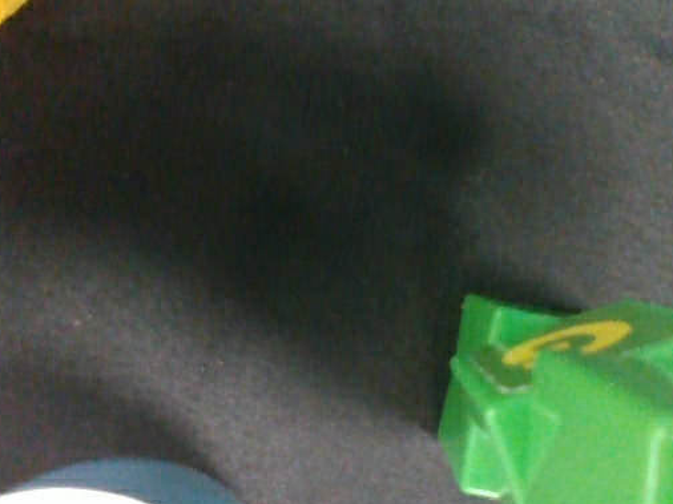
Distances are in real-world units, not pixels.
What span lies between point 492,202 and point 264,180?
4.8 centimetres

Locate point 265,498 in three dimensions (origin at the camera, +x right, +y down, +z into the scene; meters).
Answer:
(-0.015, 0.051, 0.171)

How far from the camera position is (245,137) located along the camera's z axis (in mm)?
169

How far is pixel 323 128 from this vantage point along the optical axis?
0.168 m

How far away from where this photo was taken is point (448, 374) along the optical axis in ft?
0.551

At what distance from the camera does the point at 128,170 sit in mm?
170

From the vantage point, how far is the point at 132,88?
0.558 feet

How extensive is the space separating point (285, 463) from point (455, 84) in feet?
0.284

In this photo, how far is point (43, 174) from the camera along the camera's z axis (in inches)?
6.74

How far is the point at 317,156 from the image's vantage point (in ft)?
0.553

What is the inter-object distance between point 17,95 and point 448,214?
0.093m

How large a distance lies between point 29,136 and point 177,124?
0.031 m

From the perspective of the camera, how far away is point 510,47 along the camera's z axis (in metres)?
0.166

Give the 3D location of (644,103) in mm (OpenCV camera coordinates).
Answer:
(63, -31, 165)

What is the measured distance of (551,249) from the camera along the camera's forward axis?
6.55 inches

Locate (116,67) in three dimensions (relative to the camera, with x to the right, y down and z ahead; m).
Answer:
(-0.046, -0.038, 0.170)

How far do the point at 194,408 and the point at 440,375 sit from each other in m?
0.052
